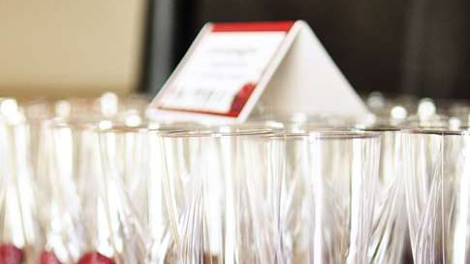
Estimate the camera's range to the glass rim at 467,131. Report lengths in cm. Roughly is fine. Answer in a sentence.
Along the camera's viewing axis, the glass rim at 467,131 is 83 cm out.

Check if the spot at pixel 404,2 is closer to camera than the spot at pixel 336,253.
No

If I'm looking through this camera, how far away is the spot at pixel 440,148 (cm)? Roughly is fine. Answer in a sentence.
The image puts the spot at pixel 440,148 at a depth of 83 cm.

